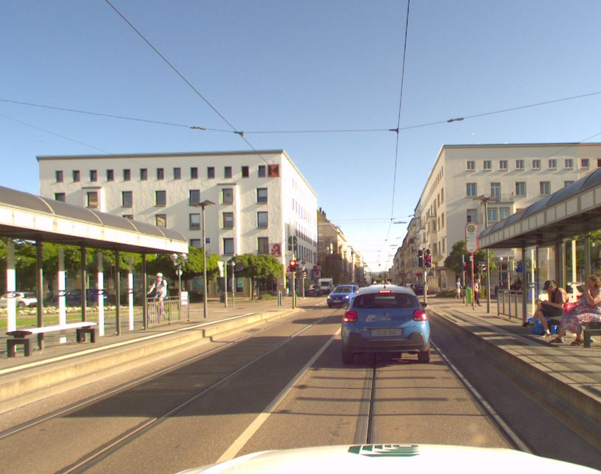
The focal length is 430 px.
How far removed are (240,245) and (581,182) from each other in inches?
1995

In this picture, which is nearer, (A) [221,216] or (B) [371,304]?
(B) [371,304]

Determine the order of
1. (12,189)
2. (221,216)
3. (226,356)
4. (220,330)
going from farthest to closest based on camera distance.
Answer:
(221,216)
(220,330)
(226,356)
(12,189)

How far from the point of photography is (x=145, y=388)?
7000 mm

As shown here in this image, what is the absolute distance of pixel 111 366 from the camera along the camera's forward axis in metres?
8.23

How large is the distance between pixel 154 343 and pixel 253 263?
113ft

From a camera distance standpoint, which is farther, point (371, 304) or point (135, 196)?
point (135, 196)

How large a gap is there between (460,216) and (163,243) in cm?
4462

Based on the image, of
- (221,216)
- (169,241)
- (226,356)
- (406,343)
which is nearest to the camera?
(406,343)

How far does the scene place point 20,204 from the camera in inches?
315

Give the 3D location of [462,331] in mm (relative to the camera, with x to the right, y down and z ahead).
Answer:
(4279, 2438, 10591)

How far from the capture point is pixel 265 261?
149 ft

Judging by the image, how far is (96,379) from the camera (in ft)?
25.2

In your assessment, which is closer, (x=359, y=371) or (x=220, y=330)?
(x=359, y=371)

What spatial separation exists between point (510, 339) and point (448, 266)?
3791 cm

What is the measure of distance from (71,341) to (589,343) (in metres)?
11.5

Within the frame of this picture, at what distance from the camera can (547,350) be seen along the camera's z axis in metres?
6.52

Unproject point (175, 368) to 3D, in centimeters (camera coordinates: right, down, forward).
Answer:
(-233, 253, 865)

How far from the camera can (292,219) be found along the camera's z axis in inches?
2255

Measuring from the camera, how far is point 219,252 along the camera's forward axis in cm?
5547

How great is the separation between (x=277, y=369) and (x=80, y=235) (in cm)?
460

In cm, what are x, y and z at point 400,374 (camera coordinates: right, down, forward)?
(170, 229, 694)

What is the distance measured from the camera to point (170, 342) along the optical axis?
10.7 metres
